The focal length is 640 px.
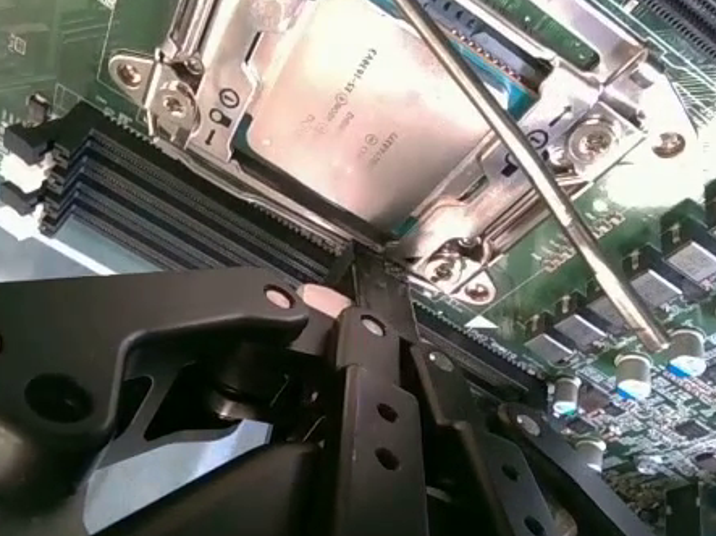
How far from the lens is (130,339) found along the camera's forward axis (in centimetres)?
8.3

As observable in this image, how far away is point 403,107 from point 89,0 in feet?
0.22

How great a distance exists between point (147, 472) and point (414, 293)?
82mm

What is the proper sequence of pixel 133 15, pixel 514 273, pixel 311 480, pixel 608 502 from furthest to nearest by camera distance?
pixel 514 273 → pixel 133 15 → pixel 608 502 → pixel 311 480

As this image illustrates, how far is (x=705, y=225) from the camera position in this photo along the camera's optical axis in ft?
0.41

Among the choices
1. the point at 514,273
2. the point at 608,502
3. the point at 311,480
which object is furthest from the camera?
the point at 514,273

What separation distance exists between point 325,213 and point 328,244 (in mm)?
16

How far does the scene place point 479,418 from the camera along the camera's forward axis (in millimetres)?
106

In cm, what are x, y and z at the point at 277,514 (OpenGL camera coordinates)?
(-0.9, -2.9, -7.2)

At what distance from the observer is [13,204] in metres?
0.15

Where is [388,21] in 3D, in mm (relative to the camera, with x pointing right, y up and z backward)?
(5, 41, -108)

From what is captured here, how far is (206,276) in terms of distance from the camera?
105mm

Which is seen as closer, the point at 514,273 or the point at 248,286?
the point at 248,286

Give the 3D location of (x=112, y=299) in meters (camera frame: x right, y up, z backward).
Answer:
(-0.034, -0.004, -0.088)

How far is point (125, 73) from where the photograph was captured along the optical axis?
139 millimetres

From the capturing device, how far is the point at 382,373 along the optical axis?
107 millimetres

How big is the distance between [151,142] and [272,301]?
0.06 meters

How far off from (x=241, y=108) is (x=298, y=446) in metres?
0.07

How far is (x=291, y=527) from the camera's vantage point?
0.235 feet

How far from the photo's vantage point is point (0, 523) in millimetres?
62

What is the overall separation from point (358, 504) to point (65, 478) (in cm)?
3.2

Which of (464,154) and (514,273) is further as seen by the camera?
(514,273)
